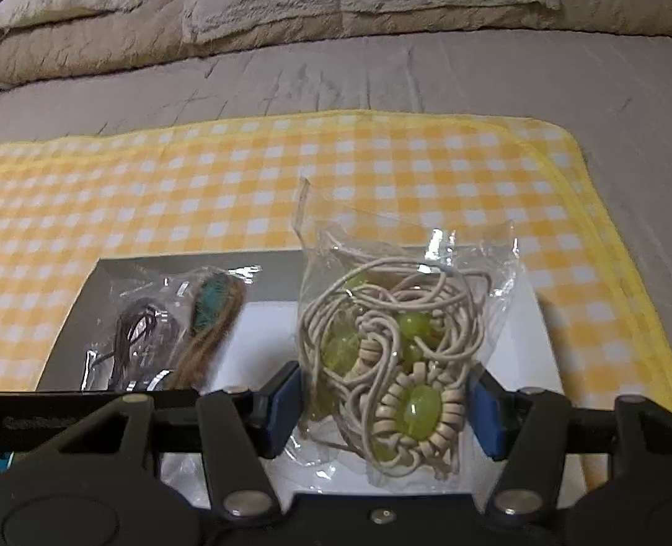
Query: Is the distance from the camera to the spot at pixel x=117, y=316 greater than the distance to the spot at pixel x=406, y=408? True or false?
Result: true
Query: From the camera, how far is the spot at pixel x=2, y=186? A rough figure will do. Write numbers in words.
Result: five hundred eight millimetres
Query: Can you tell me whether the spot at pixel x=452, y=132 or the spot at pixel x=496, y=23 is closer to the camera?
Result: the spot at pixel x=452, y=132
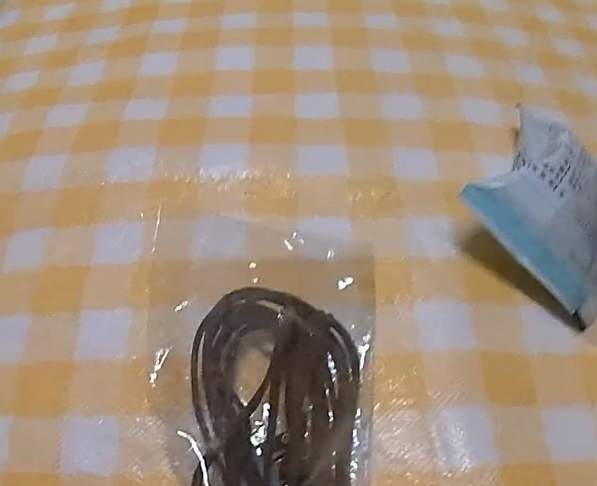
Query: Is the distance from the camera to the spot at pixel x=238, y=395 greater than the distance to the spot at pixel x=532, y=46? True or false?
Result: false
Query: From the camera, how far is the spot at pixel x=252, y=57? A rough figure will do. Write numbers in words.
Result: two hundred seventy-seven millimetres
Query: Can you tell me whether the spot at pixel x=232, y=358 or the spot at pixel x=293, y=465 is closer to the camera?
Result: the spot at pixel x=293, y=465
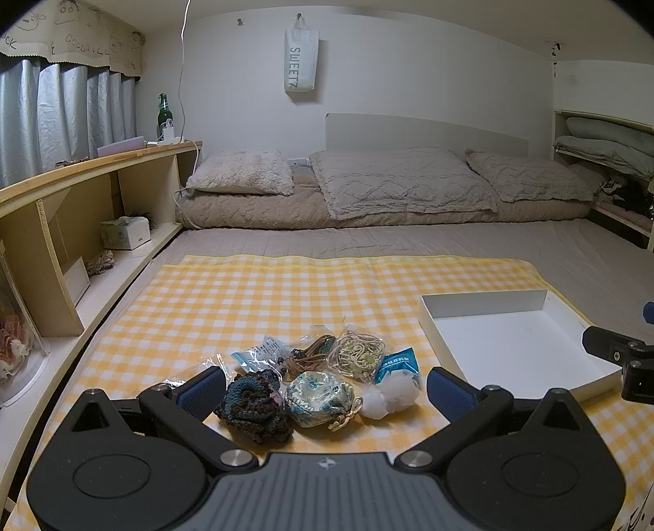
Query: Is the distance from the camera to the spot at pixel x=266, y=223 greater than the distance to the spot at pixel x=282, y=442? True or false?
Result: true
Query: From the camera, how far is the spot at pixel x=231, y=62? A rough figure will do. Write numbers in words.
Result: nine hundred seventy-six millimetres
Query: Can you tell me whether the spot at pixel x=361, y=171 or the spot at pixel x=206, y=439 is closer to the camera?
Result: the spot at pixel x=206, y=439
